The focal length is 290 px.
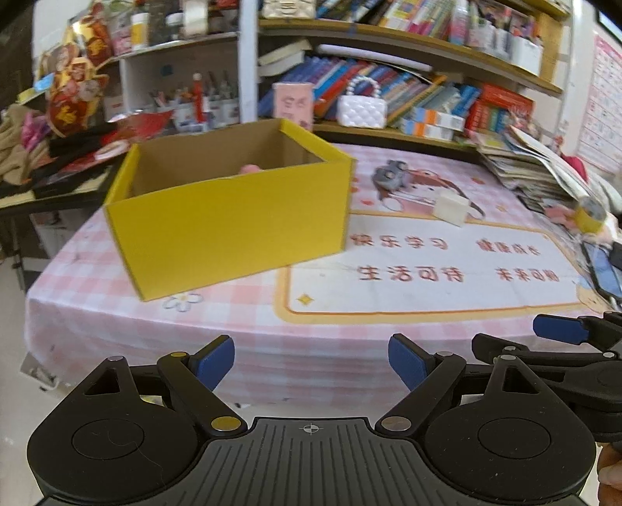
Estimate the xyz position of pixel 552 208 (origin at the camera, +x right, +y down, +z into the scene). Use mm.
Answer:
(558, -139, 494)

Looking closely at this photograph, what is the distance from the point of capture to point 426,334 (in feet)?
0.860

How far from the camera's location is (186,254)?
0.260m

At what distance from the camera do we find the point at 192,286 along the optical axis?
28.6 cm

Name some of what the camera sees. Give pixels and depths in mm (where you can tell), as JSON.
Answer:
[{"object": "grey toy", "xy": [391, 175], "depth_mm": 463}, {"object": "pink toy", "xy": [249, 168]}, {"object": "white handbag", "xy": [362, 109], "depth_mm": 661}, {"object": "yellow cardboard box", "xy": [229, 218], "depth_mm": 257}, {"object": "cream block", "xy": [451, 208], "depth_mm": 410}, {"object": "cluttered keyboard stand", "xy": [47, 171]}]

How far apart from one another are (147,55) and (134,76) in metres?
0.099

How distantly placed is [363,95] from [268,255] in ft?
1.986

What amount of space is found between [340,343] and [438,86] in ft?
2.560

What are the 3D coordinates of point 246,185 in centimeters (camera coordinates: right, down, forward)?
(-5.8, -7.2, 24.3)

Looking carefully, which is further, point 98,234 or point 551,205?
point 551,205

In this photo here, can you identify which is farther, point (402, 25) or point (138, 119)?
point (138, 119)

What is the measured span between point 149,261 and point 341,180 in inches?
8.05

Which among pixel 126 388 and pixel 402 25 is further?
pixel 402 25

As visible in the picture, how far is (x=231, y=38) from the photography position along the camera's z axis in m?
0.595

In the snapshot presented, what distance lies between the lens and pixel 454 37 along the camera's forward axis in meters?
0.525

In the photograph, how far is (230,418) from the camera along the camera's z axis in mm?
62

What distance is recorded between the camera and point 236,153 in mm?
417

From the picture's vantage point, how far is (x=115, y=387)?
0.075 meters
